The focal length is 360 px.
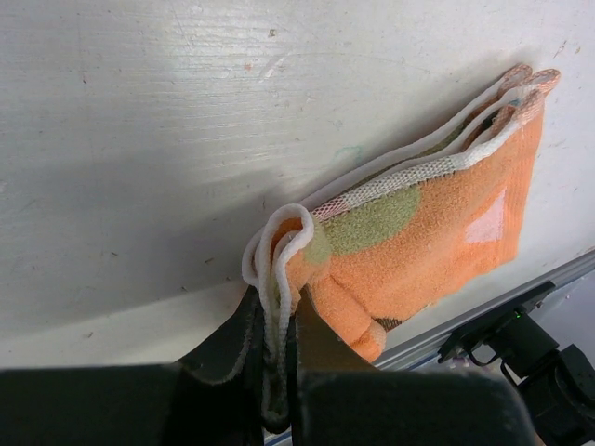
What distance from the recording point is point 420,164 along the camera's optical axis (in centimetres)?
13.1

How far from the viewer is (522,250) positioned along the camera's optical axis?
33.5 centimetres

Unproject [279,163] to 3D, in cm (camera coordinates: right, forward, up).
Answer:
(-0.8, 11.8, 2.0)

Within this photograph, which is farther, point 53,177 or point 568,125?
point 568,125

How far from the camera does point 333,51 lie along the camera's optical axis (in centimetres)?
10.0

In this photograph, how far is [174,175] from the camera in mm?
102

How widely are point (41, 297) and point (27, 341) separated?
21 mm

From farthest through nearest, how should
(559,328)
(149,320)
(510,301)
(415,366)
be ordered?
(559,328)
(510,301)
(149,320)
(415,366)

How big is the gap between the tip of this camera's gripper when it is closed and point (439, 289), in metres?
0.10

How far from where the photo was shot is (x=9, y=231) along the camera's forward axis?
90 mm

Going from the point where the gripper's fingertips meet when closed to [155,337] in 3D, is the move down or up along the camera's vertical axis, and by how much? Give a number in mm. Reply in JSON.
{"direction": "down", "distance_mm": 22}

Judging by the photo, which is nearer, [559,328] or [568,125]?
[568,125]

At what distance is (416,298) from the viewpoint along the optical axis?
0.20 metres

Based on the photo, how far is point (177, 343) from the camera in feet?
0.52

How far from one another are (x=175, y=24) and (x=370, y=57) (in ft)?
0.18

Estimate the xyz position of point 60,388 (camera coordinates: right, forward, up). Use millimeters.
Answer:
(-22, 32, -15)

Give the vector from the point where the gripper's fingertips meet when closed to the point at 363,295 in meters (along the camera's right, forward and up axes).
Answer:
(0.035, 0.017, -0.008)

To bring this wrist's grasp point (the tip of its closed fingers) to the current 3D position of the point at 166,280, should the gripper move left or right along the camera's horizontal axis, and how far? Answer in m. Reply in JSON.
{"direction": "left", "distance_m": 0.041}

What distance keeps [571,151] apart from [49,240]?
28.3cm

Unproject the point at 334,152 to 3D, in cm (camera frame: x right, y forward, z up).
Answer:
(1.1, 12.7, 2.6)

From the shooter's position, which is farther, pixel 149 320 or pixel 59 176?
pixel 149 320

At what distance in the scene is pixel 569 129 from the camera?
0.21 m

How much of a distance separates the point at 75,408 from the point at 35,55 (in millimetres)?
70

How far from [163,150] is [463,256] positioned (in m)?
0.16

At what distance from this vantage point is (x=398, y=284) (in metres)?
0.17

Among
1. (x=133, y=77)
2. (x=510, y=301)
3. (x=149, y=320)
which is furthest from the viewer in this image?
(x=510, y=301)

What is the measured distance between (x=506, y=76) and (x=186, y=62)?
0.407 feet
